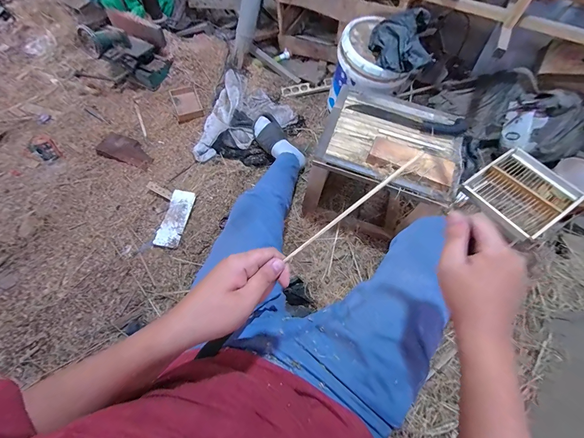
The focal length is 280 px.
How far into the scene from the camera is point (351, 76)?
110.1cm

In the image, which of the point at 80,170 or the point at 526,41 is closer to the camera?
the point at 80,170

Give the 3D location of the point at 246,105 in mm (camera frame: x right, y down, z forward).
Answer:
(-207, -513, 1276)

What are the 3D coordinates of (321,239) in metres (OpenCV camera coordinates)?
(0.106, 0.074, 1.024)

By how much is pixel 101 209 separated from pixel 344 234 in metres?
0.900

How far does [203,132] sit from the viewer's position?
121.2 centimetres

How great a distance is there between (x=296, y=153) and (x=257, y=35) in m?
0.857

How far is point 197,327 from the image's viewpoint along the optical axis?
0.280 meters

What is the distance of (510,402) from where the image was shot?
0.931ft

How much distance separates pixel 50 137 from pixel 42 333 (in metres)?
0.788

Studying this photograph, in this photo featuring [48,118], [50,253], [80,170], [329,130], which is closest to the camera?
[329,130]

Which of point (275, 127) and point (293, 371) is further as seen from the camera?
point (275, 127)

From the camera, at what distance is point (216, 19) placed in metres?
1.574

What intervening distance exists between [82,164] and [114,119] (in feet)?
0.829

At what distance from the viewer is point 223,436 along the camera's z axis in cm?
25.1

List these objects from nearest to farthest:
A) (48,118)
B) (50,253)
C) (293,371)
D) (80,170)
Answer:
(293,371) → (50,253) → (80,170) → (48,118)

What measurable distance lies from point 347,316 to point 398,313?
0.096 metres

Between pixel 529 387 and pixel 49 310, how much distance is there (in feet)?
4.510

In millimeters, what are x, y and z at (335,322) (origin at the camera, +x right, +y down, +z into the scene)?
(73, 172, 471)

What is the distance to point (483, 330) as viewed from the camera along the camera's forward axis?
11.64 inches

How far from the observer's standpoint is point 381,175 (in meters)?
0.784

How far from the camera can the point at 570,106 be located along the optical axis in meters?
1.117

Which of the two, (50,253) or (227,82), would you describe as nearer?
(50,253)
